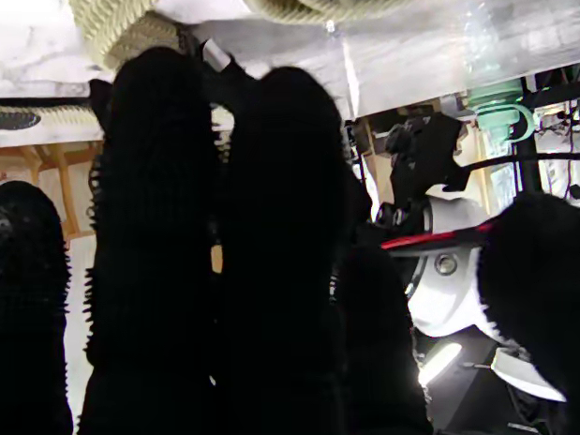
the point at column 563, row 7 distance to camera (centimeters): 38.5
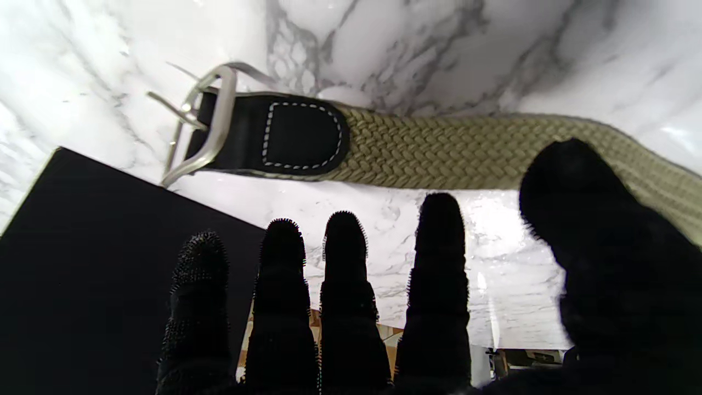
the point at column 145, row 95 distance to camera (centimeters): 12.8
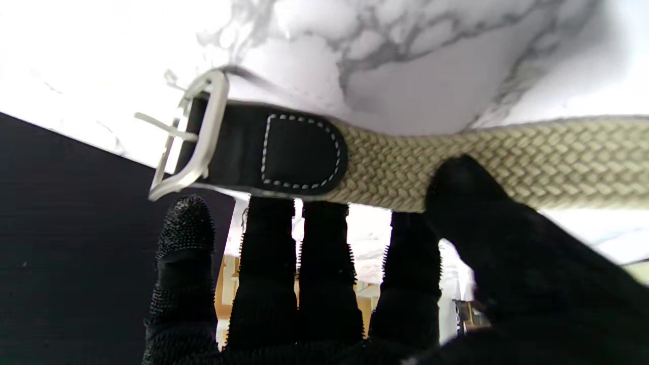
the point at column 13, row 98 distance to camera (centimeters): 12.0
